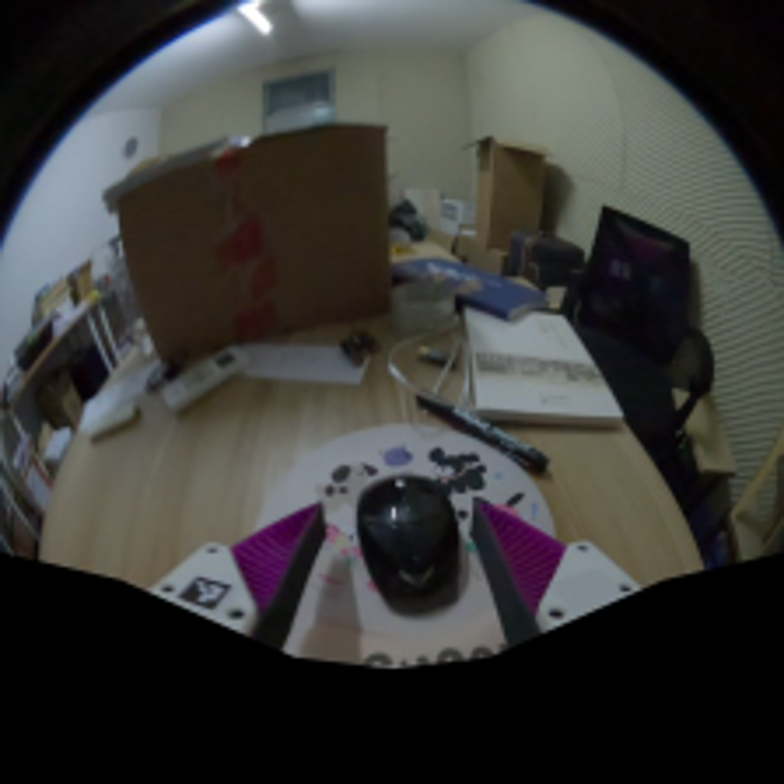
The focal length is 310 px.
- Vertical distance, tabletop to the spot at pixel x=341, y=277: 74 mm
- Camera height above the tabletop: 219 mm
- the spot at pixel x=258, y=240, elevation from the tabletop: 157 mm
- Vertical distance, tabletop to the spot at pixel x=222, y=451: 0 mm
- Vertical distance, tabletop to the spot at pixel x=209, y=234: 187 mm
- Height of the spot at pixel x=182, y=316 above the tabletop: 75 mm
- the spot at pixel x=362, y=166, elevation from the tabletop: 240 mm
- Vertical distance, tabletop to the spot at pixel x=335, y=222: 160 mm
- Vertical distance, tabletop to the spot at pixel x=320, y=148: 277 mm
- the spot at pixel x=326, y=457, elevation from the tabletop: 0 mm
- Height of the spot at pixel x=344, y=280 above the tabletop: 68 mm
